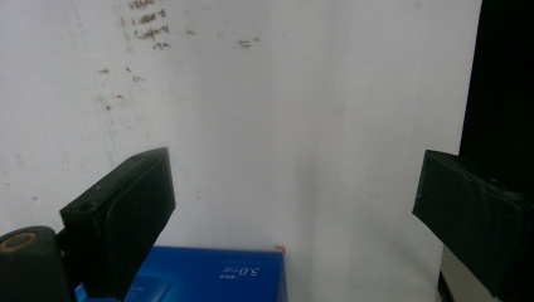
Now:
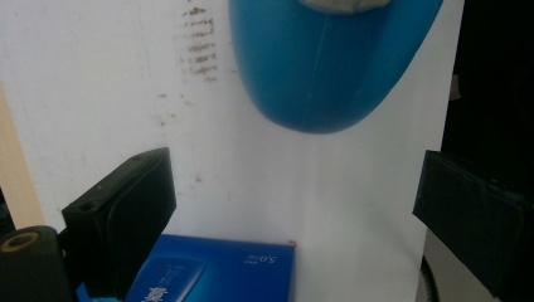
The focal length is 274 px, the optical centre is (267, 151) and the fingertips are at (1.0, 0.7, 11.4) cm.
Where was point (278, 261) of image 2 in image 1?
[262, 273]
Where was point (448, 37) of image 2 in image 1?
out of view
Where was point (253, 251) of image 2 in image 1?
[231, 261]
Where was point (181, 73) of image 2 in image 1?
[125, 39]
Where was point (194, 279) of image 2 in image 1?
[155, 301]
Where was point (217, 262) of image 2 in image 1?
[185, 278]
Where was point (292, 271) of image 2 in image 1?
[280, 282]
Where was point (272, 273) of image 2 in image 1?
[255, 288]
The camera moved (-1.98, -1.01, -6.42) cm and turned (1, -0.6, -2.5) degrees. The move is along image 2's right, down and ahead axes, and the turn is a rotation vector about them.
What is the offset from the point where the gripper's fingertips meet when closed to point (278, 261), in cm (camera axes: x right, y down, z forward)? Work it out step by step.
In image 1: (262, 273)
Lens distortion: small
With the camera's turn undone = (262, 273) rotated by (-1, 0.6, 2.5) degrees = (259, 278)
Disparity in x = 259 - 278 = -19 px
Pixels from centre = 259 - 267 = -8 px
Depth = (focal length * move right - pixels from centre * move ahead) / disparity = (274 * (-1.98) - (-8) * (-6.42)) / (-19) = (-542.52 - 51.36) / (-19) = -593.88 / (-19) = 31.3 cm
Right of the camera = (x - centre x) * depth / focal length = (278 - 267) * 31.3 / 274 = 1.3 cm
Down from the camera = (y - centre y) * depth / focal length = (261 - 151) * 31.3 / 274 = 12.6 cm
Offset = (right, down, depth) - fingertips = (1.3, 12.6, 31.3) - (1.0, 0.7, 11.4) = (0.3, 11.9, 19.9) cm
Between the fingers? no
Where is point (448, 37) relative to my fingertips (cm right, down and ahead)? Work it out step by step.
In image 1: out of view, so can't triangulate
Estimated depth ≈ 24.0 cm
Right of the camera ≈ 16.1 cm
Down from the camera ≈ -10.1 cm
Offset = (right, down, depth) - fingertips = (16.1, -10.1, 24.0) - (1.0, 0.7, 11.4) = (15.1, -10.8, 12.6) cm
Between the fingers? no
